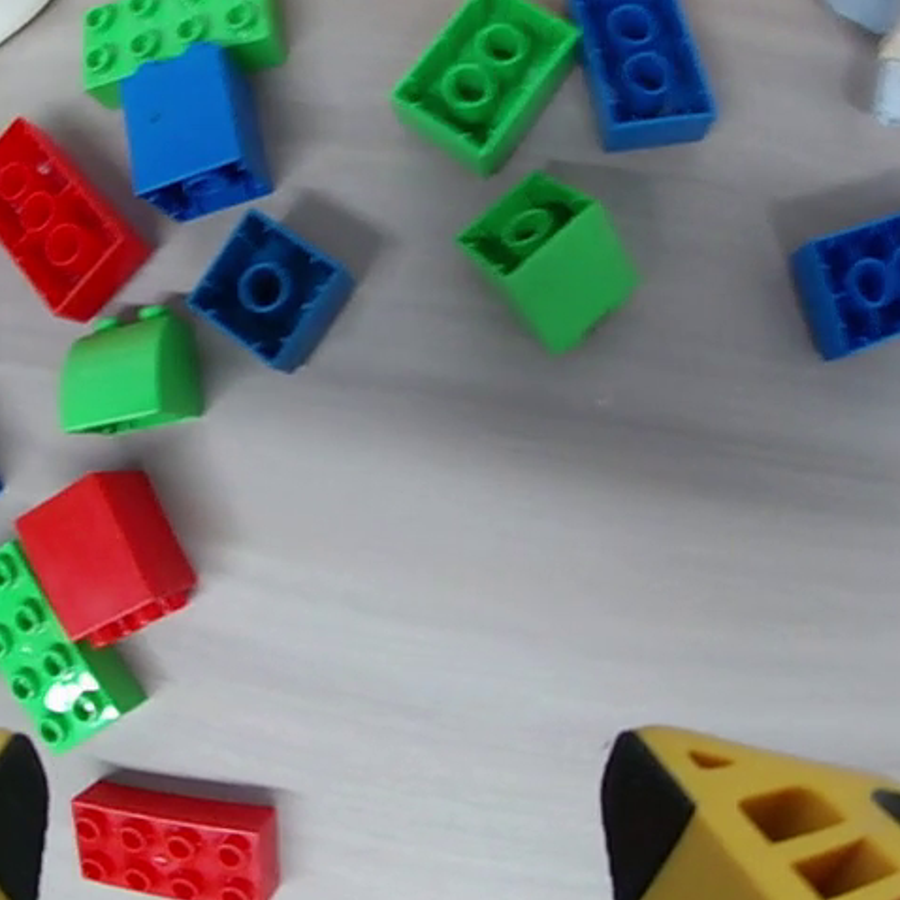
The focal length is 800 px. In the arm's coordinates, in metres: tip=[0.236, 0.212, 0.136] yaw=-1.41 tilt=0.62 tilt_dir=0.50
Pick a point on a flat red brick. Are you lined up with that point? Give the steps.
Flat red brick: at (174, 842)
Where the gripper would land if it went straight down: (457, 613)
Error right in the image ≈ -0.081 m
Error up in the image ≈ -0.073 m
Image right, in the arm's axes = (cos(yaw), sin(yaw)) = (cos(-1.41), sin(-1.41)) = (0.160, -0.987)
Image up, in the arm's axes = (-sin(yaw), cos(yaw)) = (0.987, 0.160)
Move = error right * image right + error up * image up = -0.081 * (0.160, -0.987) + (-0.073) * (0.987, 0.160) = (-0.085, 0.068) m
Target = tip + move = (0.236, 0.212) + (-0.085, 0.068) = (0.151, 0.280) m
Length of the move = sqrt((-0.085)^2 + 0.068^2) = 0.109 m
Lined up (within 0.02 m)? 0.109 >= 0.02, so no
